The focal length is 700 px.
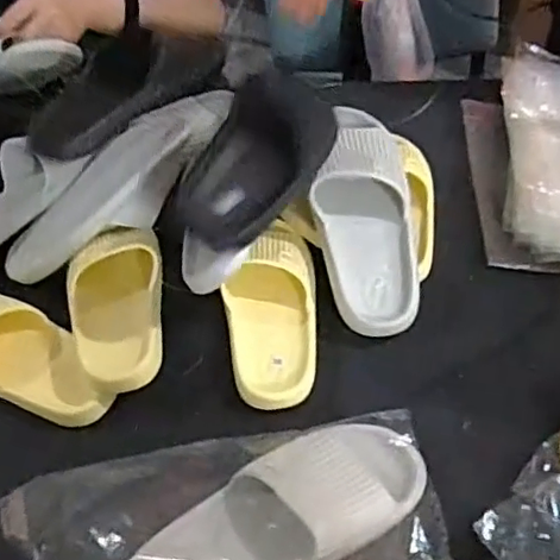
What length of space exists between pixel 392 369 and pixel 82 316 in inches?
13.04

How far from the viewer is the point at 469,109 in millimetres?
963

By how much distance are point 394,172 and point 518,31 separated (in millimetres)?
1599

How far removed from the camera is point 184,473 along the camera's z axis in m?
0.62

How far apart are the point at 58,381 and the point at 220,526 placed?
0.24m

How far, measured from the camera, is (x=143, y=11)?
1016mm

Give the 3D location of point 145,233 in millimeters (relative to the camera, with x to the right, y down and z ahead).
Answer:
(-151, -52, 791)

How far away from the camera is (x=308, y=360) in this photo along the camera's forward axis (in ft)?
2.35

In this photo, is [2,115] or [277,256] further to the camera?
[2,115]

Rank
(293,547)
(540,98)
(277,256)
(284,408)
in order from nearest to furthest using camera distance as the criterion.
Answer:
(293,547) < (284,408) < (277,256) < (540,98)

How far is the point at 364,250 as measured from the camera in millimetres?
757

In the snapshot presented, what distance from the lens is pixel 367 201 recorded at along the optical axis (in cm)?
76.6

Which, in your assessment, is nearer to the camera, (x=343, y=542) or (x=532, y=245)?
(x=343, y=542)

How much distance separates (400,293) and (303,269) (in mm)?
109

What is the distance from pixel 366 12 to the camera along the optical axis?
4.604 feet

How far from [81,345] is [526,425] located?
45.0cm

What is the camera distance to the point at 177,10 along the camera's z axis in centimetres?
105.3

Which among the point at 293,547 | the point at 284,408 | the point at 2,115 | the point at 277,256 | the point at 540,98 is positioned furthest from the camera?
the point at 2,115

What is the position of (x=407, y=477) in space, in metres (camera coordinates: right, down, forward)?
(0.115, 0.179, 0.626)

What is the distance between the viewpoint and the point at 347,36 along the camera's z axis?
60.25 inches

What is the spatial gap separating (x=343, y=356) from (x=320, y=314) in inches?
2.30

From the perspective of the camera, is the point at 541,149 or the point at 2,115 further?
the point at 2,115

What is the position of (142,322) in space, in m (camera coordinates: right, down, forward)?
(-0.147, 0.046, 0.747)
